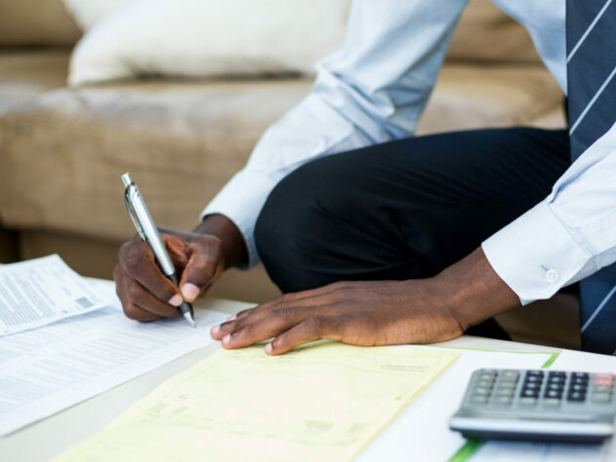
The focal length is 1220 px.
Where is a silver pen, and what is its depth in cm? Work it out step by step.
Position in the image: (151, 236)
Edge pixels: (124, 174), (195, 326)
Apparent size = √((195 − 124)² + (326 − 174)²) = 168 px
Actual size ≈ 15.2 cm
Depth = focal length × actual size ÷ apparent size = 1220 × 15.2 ÷ 168 = 110.4 cm
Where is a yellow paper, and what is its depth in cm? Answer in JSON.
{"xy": [258, 420], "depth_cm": 87.8}
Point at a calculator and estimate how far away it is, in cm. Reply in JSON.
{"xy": [538, 405], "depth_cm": 82.3}
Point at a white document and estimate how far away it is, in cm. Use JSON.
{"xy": [413, 444], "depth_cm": 83.3}
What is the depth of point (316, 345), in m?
1.02
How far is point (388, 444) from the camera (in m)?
0.83
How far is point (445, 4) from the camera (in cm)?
132.5
